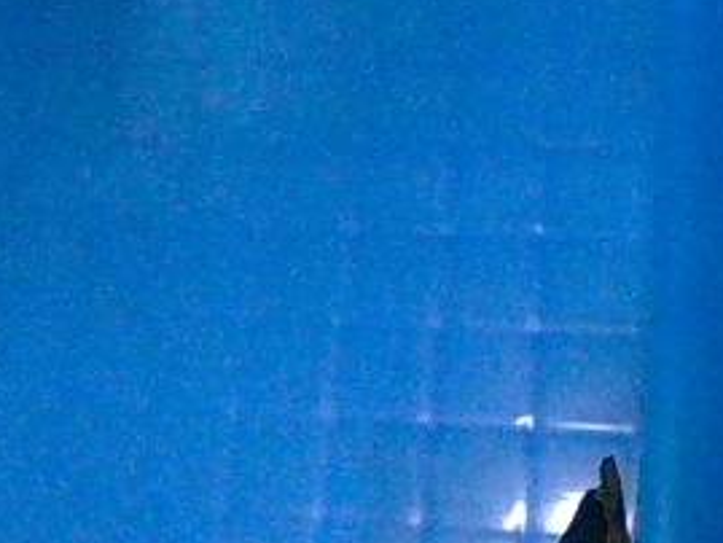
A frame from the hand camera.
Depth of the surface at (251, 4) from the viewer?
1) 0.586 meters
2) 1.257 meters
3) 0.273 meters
3)
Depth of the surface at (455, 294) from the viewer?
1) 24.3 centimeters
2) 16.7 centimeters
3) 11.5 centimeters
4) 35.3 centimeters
1)
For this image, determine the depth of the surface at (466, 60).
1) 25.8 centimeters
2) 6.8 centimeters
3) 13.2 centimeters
1)
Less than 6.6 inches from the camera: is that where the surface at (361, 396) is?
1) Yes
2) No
2)
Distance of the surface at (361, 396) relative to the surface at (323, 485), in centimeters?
2.0 centimeters.
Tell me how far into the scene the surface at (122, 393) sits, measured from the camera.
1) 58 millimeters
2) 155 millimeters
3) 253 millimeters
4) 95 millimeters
3)
